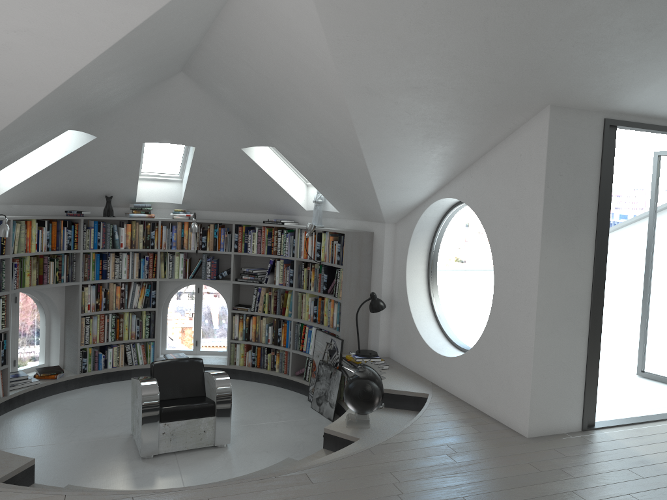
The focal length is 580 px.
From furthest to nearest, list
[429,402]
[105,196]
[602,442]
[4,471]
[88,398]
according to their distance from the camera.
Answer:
[105,196] → [88,398] → [429,402] → [602,442] → [4,471]

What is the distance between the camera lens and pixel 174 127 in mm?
6271

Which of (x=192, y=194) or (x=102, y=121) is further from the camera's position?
(x=192, y=194)

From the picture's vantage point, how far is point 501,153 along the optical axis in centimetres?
465

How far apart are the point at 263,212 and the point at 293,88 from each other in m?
3.62

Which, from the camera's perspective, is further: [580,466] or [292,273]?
[292,273]

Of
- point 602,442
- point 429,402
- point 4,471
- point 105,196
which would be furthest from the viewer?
point 105,196

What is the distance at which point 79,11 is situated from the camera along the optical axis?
2.81 meters

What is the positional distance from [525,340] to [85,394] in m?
5.06

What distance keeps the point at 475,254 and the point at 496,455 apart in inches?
1137

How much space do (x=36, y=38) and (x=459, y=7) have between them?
2.21 meters

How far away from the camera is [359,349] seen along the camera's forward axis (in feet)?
19.6

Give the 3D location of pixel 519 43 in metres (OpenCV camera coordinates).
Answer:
(1.11, -1.12, 3.43)

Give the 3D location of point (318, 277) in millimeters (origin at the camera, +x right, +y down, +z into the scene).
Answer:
(-185, 535, 6961)

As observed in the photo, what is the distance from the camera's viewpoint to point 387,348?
6357 millimetres

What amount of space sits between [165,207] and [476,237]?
26.5 meters

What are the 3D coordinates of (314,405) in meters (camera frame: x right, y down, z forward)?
(-0.22, 1.97, 6.58)

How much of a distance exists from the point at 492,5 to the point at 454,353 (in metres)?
3.34

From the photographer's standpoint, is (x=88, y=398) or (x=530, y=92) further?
(x=88, y=398)

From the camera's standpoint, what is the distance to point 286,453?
541cm

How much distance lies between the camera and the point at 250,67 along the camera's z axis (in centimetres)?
433

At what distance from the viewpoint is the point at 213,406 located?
5.40 meters

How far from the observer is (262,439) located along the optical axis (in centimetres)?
569
